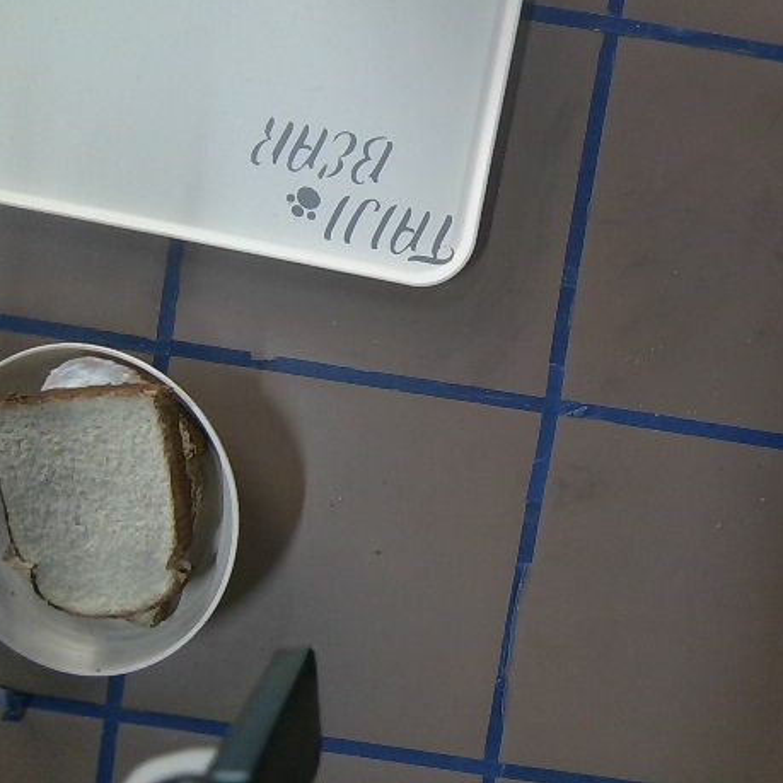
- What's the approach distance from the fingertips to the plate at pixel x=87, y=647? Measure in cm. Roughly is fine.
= 32
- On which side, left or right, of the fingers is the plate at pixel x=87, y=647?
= left
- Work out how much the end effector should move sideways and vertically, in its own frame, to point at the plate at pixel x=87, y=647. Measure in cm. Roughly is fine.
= left: 27 / down: 14
